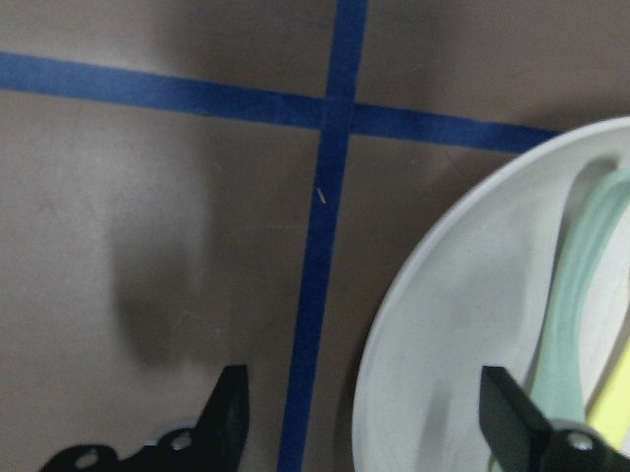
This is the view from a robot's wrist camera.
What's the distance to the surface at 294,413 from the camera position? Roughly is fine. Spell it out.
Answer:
Seven inches
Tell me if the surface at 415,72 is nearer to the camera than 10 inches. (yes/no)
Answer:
Yes
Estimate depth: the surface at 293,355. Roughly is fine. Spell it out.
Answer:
Seven inches
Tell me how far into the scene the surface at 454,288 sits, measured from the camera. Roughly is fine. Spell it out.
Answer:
Seven inches
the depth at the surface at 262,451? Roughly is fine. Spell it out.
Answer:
Seven inches
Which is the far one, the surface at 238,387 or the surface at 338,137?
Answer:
The surface at 338,137
